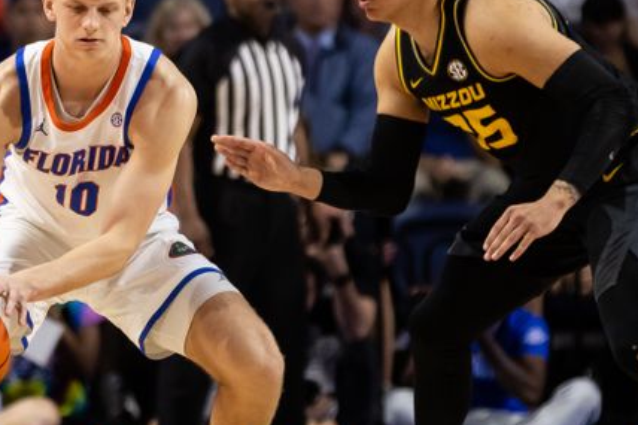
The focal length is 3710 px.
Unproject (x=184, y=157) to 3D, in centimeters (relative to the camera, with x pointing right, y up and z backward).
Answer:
(-52, 21, -1441)

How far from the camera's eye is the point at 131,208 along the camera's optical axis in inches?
359

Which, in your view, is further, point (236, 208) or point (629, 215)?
point (236, 208)

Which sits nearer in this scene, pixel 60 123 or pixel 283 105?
pixel 60 123

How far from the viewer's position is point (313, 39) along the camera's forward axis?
18769 mm

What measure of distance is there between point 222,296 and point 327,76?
29.2 ft

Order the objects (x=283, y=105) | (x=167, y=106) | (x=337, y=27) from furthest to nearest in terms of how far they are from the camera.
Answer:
(x=337, y=27) → (x=283, y=105) → (x=167, y=106)

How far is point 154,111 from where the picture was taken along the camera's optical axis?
30.6 ft

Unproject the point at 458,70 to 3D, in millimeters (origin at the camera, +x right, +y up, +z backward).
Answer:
(362, 367, -9621)

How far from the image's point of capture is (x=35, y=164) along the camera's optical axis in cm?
964

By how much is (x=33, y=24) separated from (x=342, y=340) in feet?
10.9

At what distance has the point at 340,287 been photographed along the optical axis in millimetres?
15454

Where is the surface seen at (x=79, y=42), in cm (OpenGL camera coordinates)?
(-59, 42, -915)

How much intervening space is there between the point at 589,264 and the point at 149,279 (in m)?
1.23

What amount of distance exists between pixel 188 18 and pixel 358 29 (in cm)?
401

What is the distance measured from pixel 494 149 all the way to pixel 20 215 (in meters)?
1.30

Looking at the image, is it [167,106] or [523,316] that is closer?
[167,106]

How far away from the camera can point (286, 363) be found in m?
14.4

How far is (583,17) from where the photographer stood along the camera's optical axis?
59.3ft

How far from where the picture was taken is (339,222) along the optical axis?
50.7 ft

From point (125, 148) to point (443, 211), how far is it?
25.0 ft

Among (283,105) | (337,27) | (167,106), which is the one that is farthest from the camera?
(337,27)

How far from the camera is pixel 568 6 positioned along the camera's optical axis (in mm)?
19514
